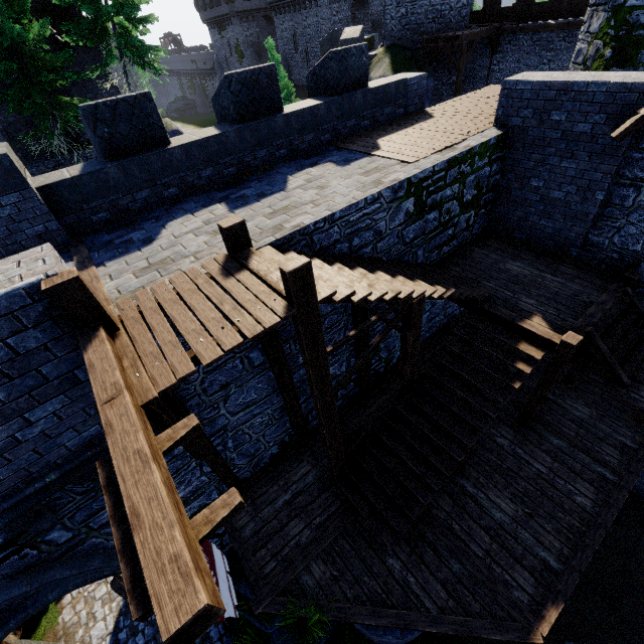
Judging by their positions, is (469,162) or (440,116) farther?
(440,116)

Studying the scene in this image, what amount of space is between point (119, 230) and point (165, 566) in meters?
6.55

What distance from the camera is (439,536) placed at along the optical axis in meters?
7.11

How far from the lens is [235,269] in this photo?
4648mm

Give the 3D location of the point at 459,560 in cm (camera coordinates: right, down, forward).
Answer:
(290, 504, 679)

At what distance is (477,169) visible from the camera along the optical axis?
819cm

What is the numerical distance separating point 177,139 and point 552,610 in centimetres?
1233

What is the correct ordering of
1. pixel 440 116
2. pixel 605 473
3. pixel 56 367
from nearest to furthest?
pixel 56 367, pixel 605 473, pixel 440 116

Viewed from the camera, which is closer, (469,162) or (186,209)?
(186,209)

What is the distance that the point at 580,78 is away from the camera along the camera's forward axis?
692 centimetres

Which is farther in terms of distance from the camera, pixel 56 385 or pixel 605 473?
pixel 605 473

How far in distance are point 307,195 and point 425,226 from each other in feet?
10.3

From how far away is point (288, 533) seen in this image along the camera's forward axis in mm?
7523

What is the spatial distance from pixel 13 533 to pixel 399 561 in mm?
7049

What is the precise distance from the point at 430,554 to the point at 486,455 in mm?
2803

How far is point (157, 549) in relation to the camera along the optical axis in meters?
1.96

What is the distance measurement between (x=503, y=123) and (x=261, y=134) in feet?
20.4

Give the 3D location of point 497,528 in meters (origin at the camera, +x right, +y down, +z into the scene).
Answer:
(3.87, 4.56, 7.10)

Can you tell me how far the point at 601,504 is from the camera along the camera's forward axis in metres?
7.19

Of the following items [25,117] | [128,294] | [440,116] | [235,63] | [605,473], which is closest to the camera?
[128,294]

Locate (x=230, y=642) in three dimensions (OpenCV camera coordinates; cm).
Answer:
(-245, 864, 868)

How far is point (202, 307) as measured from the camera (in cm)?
408

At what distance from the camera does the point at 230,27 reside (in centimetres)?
4628
